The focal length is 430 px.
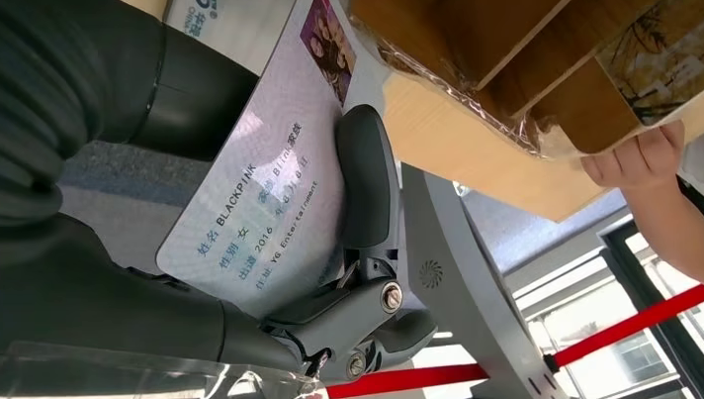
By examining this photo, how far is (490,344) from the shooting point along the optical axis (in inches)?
46.00

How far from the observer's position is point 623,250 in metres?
3.183

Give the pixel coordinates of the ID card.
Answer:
(256,185)

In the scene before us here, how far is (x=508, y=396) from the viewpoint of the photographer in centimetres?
110.2

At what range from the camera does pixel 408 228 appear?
147.1 cm
